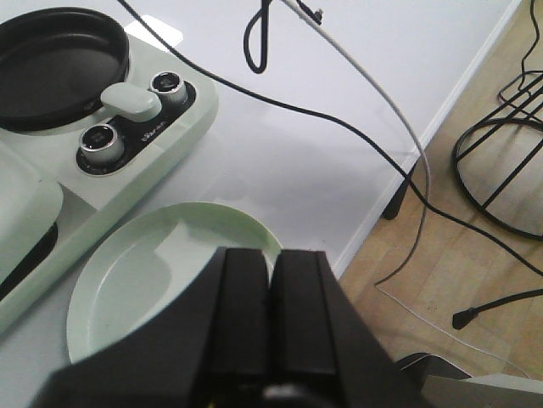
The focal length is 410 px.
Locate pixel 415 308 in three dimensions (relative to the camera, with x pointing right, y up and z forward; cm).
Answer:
(39.4, -33.9, 115.5)

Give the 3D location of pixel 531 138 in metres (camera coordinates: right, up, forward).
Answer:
(0.917, 0.166, 1.484)

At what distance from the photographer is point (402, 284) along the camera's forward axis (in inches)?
46.98

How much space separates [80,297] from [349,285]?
948mm

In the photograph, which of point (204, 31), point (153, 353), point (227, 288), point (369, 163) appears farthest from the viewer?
point (204, 31)

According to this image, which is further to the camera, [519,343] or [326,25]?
[519,343]

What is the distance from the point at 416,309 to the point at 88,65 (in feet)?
3.38

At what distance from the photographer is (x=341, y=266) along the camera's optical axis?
37.8 cm

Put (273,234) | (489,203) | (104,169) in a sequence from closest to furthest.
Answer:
(104,169), (273,234), (489,203)

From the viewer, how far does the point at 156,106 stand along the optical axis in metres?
0.35

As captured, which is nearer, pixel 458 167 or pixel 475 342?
pixel 475 342

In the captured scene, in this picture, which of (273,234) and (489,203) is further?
(489,203)

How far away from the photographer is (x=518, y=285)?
1.19 m

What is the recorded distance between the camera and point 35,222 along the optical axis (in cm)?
29.2

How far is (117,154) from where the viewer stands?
0.37m

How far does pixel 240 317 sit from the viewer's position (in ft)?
0.27

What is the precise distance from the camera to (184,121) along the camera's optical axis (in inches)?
15.72

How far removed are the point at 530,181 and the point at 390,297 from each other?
0.66 m

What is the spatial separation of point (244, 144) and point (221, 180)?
54 millimetres

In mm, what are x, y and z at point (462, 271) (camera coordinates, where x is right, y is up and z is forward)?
(552, -250, 1214)

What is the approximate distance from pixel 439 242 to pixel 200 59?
100.1cm

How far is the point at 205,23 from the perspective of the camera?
57.8 centimetres

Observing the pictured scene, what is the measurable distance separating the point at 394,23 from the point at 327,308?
57.2 cm
